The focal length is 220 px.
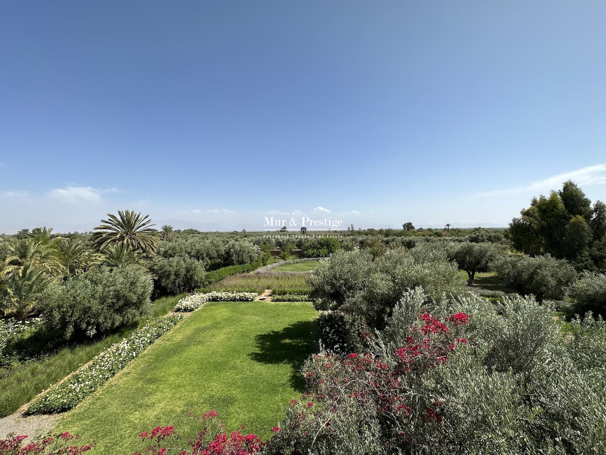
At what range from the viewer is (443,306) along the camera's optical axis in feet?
23.3

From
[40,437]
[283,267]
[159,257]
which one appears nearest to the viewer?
[40,437]

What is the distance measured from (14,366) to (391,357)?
1463 cm

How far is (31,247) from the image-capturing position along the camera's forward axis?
15391 mm

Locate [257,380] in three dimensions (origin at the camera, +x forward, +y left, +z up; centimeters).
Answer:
(830, 173, -584)

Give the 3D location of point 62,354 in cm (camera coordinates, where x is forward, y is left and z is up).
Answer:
(966, 1073, -566)

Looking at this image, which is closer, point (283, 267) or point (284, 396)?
point (284, 396)

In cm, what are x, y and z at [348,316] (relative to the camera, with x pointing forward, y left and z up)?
(884, -187, -361)

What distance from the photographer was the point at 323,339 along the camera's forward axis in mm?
11289

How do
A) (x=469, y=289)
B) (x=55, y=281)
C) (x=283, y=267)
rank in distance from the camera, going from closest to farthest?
(x=55, y=281)
(x=469, y=289)
(x=283, y=267)

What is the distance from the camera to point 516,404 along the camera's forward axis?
10.1 ft

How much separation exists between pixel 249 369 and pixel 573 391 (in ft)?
30.2

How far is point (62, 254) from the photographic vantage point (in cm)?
1816

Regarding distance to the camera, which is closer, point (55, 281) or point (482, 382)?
point (482, 382)

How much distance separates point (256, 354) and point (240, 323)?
405cm

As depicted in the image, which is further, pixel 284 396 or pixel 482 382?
pixel 284 396

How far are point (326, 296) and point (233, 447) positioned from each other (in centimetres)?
770

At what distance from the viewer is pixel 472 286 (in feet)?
74.3

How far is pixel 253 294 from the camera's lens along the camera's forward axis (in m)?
19.6

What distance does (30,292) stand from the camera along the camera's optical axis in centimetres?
1309

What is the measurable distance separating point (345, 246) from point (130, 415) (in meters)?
38.2

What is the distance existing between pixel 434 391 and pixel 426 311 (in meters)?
4.97

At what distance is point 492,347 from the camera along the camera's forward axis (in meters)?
4.61
